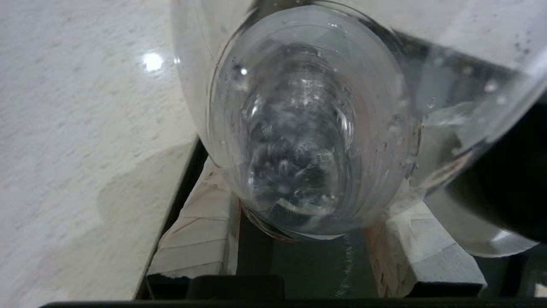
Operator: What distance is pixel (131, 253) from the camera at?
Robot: Close to 18.4 centimetres.
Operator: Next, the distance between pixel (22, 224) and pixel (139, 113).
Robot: Roughly 10.8 centimetres.
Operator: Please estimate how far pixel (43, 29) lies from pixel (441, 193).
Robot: It's about 30.8 centimetres.
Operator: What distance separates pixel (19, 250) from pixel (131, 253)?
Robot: approx 7.4 centimetres
